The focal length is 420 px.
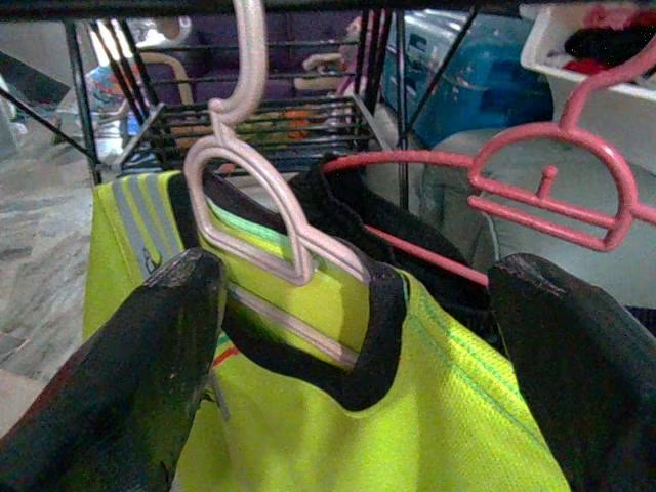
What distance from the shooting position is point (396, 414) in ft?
0.543

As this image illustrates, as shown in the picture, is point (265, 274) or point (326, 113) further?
point (326, 113)

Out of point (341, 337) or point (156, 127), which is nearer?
point (341, 337)

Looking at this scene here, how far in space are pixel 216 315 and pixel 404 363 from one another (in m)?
0.085

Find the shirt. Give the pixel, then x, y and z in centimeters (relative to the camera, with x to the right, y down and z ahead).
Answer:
(409, 411), at (3.3, 6.5, 16.1)

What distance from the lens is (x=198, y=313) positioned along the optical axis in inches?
3.15

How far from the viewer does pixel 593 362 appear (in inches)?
2.66

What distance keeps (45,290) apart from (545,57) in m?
1.338

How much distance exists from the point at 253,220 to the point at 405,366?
0.301 feet

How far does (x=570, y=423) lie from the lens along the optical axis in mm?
74

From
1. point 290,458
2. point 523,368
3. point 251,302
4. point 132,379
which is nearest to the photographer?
point 132,379

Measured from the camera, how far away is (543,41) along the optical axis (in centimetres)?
66.3

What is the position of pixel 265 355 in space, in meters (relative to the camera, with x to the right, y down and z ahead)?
(-0.029, 0.055, 0.205)

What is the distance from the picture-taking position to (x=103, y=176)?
72.5 centimetres

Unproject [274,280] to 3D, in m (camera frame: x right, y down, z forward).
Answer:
(-0.023, 0.017, 0.189)

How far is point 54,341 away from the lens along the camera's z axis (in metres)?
1.031

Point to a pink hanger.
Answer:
[558, 185]

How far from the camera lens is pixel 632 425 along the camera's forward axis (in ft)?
0.195

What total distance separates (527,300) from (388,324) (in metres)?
0.064
